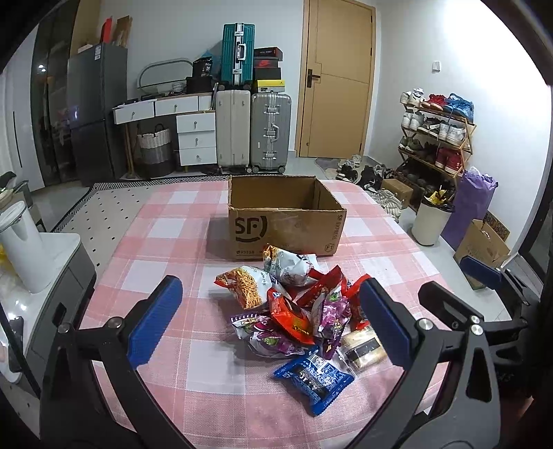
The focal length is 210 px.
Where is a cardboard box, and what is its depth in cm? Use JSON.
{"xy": [294, 214], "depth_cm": 38.1}
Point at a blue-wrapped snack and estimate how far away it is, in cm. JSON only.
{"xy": [311, 373], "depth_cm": 21.7}
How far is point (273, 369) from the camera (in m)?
0.242
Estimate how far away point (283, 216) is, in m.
0.383
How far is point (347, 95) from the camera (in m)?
2.852
